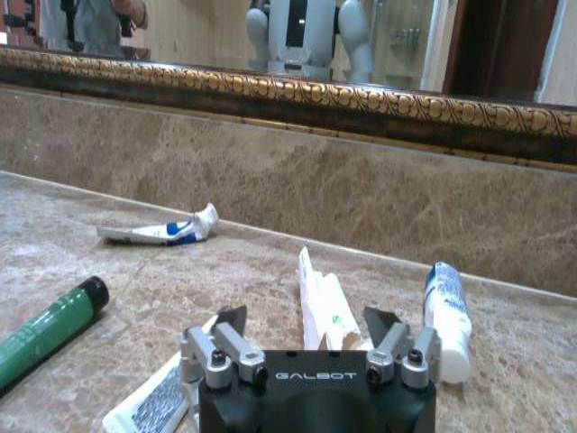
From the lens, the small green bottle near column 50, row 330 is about 222 mm away.
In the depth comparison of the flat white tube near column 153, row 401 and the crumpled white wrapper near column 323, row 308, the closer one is the flat white tube.
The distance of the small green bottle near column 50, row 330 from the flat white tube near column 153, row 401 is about 109 mm.
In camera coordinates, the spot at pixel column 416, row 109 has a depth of 381 mm.
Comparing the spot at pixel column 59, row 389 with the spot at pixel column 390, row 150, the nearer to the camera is the spot at pixel column 59, row 389.
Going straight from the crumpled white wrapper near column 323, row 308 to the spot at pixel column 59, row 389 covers 198 mm.
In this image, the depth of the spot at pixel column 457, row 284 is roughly 305 mm.
